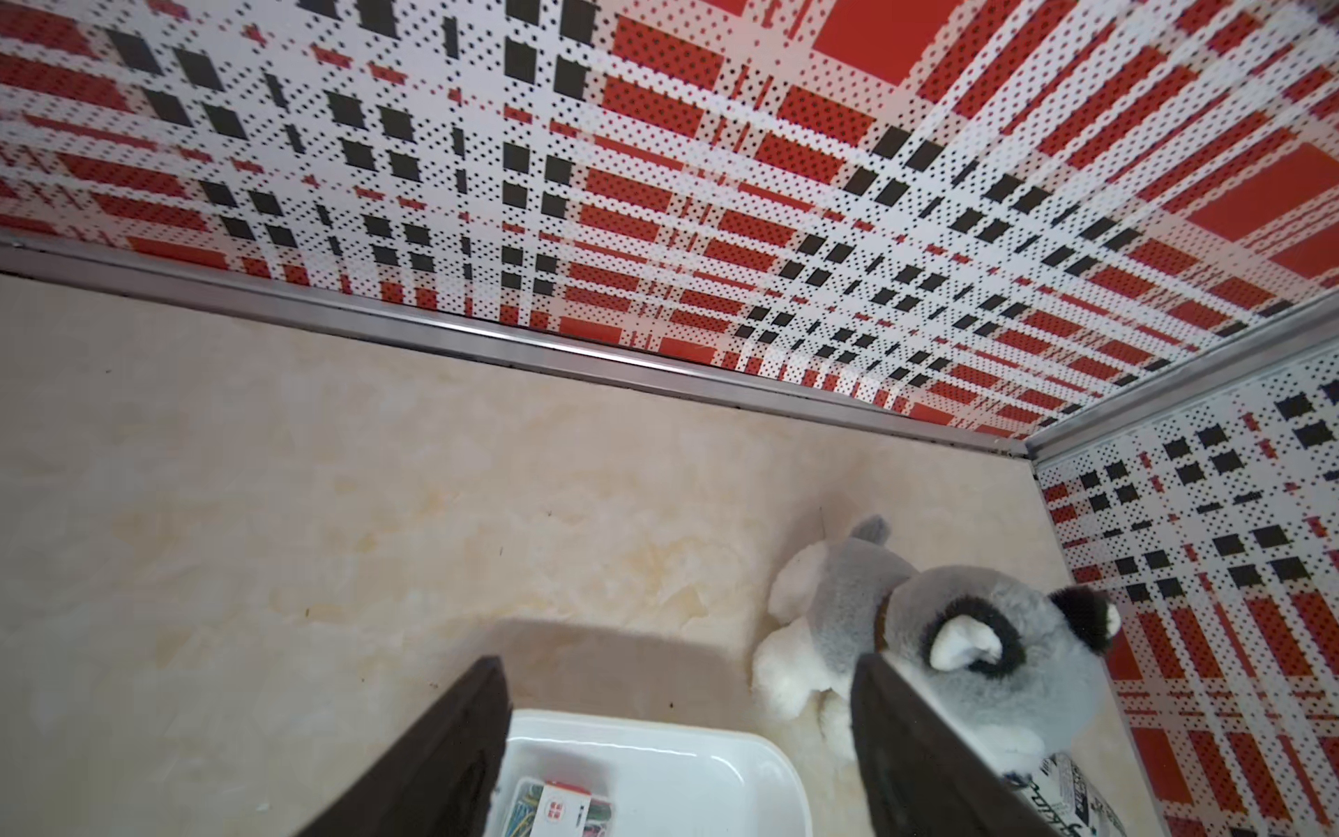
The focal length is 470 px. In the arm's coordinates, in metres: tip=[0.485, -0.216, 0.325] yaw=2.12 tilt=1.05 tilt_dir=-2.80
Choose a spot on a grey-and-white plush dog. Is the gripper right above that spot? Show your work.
Grey-and-white plush dog: pixel (997, 649)
Where the gripper would land: (533, 705)
Error right in the image ≈ 0.209 m
Error up in the image ≈ 0.021 m
Image right, in the arm's axes = (cos(yaw), sin(yaw)) = (cos(2.12), sin(2.12)) = (-0.522, 0.853)
Image up, in the arm's axes = (-sin(yaw), cos(yaw)) = (-0.853, -0.522)
Move = error right × image right + error up × image up = 0.209 × (-0.522, 0.853) + 0.021 × (-0.853, -0.522) = (-0.127, 0.167) m
Goal = tip + move = (0.485, -0.216) + (-0.127, 0.167) = (0.358, -0.049) m
Length of the move = √((-0.127)² + 0.167²) = 0.210 m
Lined up (within 0.02 m)? 0.210 ≥ 0.02, so no
